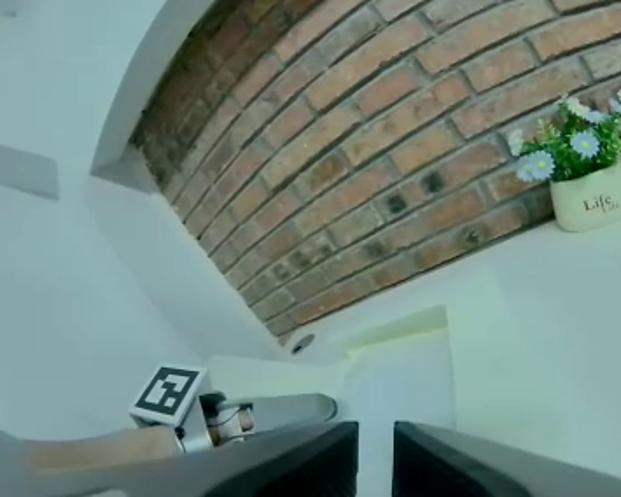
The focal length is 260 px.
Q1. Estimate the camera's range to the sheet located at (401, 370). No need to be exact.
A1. approx. 11 inches

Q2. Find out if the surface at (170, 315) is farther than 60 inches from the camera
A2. no

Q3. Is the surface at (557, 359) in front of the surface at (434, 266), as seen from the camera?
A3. yes

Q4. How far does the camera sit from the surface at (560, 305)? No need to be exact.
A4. approx. 8 inches

